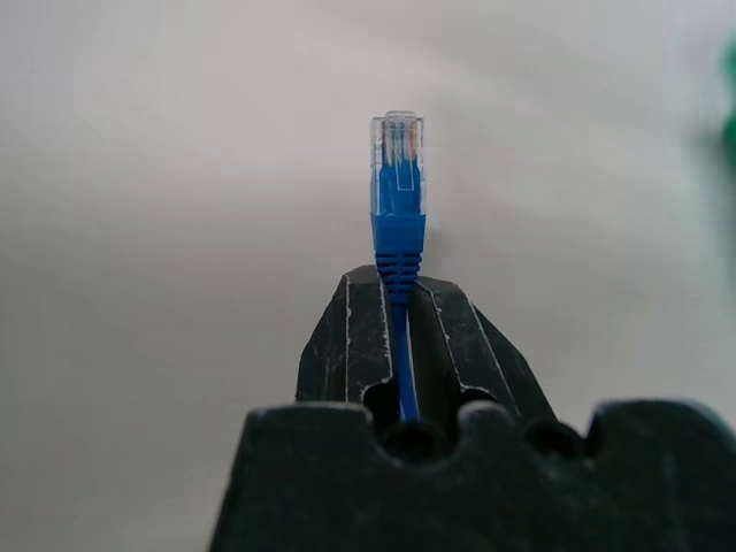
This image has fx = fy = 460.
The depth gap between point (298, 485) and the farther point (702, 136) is 12 cm.
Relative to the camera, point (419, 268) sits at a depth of 10 cm.
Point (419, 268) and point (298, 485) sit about 6 cm from each other.
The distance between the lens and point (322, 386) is 6 cm.
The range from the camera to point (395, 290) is 10 cm.
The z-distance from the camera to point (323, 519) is 5 cm.
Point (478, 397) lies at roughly 6 cm from the camera.
